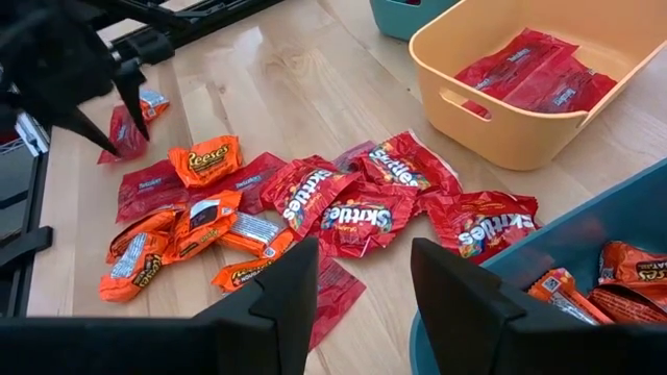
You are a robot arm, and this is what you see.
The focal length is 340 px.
Left or right: which way does the dark teal bin seen at 623,215 travel to reach the orange candy wrapper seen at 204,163 in this shot? Left.
Along the horizontal axis, is the gripper to the left of the red packet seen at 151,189? Return a boolean. False
Alignment check: must the orange bin seen at 617,27 move left or right in the picture to be in line with the fixed gripper? Left.
Tell me whether the orange bin seen at 617,27 has to head closer to the camera or farther from the camera to reach the dark teal bin seen at 623,215. Closer.
Down or up: in the picture, where is the orange bin seen at 617,27 compared with the dark teal bin seen at 623,215? Up.
Depth from the camera, the dark teal bin seen at 623,215 as reference: is the orange candy wrapper farther or closer? Farther.
